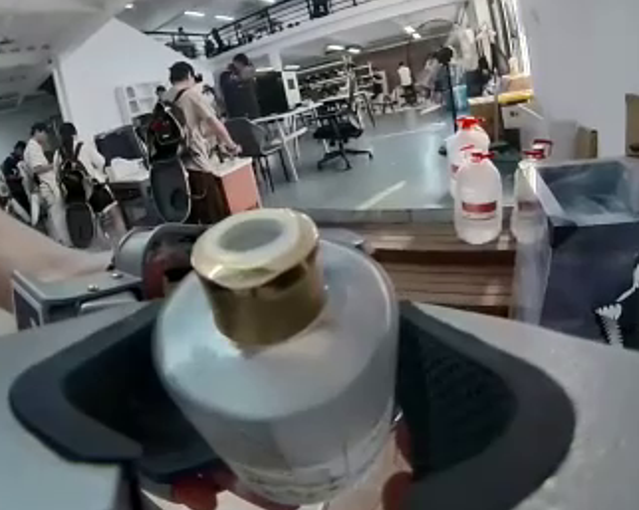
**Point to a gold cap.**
x=258, y=272

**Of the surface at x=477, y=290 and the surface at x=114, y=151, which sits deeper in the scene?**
the surface at x=114, y=151

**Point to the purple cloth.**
The camera can't see the purple cloth from here.

